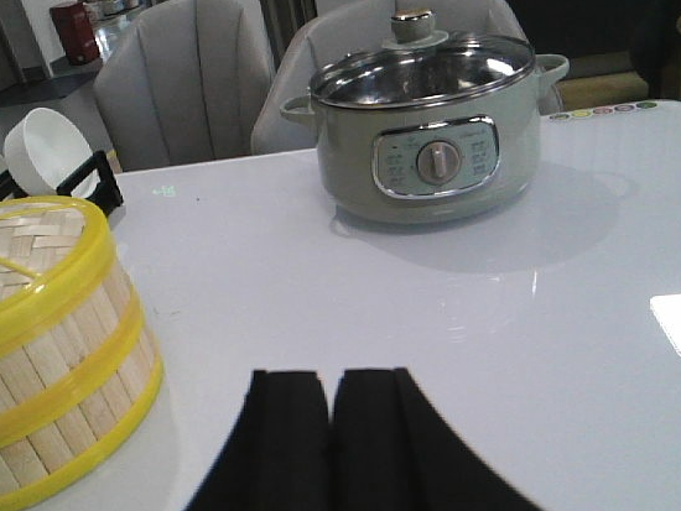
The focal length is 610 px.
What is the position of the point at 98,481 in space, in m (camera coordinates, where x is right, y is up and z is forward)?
(-0.167, -0.156, 0.420)

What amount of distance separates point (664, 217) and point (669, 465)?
30.9 cm

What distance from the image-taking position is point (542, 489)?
355 mm

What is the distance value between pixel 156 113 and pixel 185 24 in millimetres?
235

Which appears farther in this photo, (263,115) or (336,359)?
(263,115)

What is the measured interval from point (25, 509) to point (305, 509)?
41.1 centimetres

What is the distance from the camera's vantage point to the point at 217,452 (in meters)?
0.426

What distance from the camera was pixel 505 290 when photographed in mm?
526

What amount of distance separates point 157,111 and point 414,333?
4.241ft

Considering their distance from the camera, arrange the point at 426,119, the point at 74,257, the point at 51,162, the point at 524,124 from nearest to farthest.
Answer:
1. the point at 74,257
2. the point at 426,119
3. the point at 524,124
4. the point at 51,162

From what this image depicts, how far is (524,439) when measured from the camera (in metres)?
0.384

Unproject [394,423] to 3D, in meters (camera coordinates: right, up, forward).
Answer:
(0.009, -0.027, 0.100)

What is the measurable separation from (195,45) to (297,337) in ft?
4.026

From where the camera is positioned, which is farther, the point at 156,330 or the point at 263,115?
the point at 263,115

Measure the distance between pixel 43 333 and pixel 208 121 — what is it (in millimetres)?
1271

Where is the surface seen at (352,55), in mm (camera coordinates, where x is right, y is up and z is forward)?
(14, 233, 710)

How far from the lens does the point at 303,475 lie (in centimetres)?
8.7

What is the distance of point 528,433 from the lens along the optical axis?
15.25 inches

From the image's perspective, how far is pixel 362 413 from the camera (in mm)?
103

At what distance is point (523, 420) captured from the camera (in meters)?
0.396

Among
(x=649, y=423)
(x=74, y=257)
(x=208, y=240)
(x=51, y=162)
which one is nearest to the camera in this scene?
(x=649, y=423)

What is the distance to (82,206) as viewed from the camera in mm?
483

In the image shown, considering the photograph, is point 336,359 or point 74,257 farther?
point 336,359
